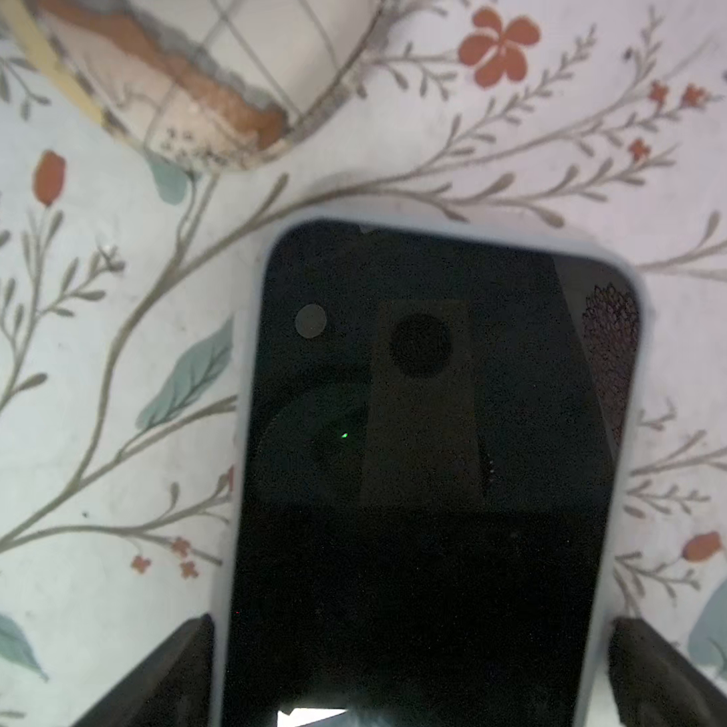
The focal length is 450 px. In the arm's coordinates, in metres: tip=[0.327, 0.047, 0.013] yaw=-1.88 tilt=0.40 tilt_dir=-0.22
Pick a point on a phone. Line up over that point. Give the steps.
Phone: pixel (431, 410)
Where the gripper would land: (418, 648)
Error right in the picture ≈ 0.003 m
Error up in the picture ≈ 0.048 m
Picture right, in the arm's axes = (cos(yaw), sin(yaw)) = (cos(-1.88), sin(-1.88)) = (-0.304, -0.953)
Picture up, in the arm's axes = (-sin(yaw), cos(yaw)) = (0.953, -0.304)
Move = error right * picture right + error up * picture up = 0.003 * (-0.304, -0.953) + 0.048 * (0.953, -0.304) = (0.045, -0.017) m
Target = tip + move = (0.327, 0.047) + (0.045, -0.017) = (0.372, 0.030) m
Length of the move = sqrt(0.045^2 + (-0.017)^2) = 0.048 m
Lined up before moving (within 0.02 m)? 0.048 >= 0.02, so no
